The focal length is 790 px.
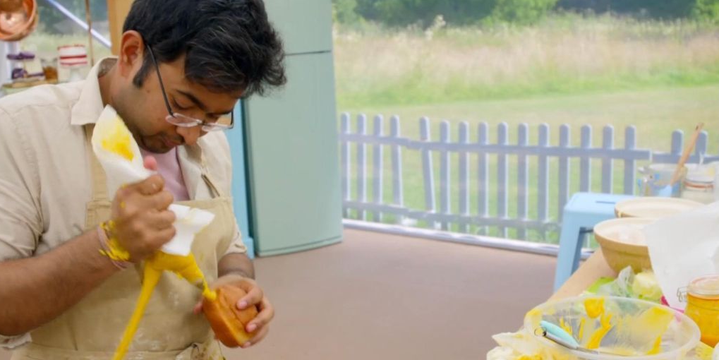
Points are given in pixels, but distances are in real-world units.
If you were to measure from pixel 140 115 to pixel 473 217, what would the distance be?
4.58 metres

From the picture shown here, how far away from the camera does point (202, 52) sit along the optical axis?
1334mm

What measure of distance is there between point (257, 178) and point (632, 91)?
9.11ft

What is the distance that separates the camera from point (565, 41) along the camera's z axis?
226 inches

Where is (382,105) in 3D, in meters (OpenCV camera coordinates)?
(0.20, -0.66, 7.07)

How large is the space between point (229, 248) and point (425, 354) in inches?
85.0

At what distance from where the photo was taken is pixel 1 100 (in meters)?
1.41

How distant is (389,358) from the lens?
3.78 meters

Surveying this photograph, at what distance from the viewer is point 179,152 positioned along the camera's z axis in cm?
166

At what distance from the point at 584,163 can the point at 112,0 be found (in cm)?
318

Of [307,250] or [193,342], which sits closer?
[193,342]

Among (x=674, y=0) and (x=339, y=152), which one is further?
(x=339, y=152)

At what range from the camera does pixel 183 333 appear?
157 cm

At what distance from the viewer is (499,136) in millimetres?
5686

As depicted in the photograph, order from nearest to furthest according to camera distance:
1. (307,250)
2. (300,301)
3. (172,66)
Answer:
(172,66), (300,301), (307,250)

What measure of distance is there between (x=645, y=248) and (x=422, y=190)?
13.7 feet

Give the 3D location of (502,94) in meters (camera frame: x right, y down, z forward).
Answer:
(1.16, -0.69, 6.37)

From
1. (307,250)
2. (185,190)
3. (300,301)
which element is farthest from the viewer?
(307,250)

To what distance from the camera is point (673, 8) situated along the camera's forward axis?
5.16 meters

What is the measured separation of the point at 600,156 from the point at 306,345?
250 cm

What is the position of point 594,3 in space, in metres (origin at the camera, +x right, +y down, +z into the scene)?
(1.62, -1.22, 5.43)

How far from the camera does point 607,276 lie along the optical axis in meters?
2.26

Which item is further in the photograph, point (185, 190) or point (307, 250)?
point (307, 250)
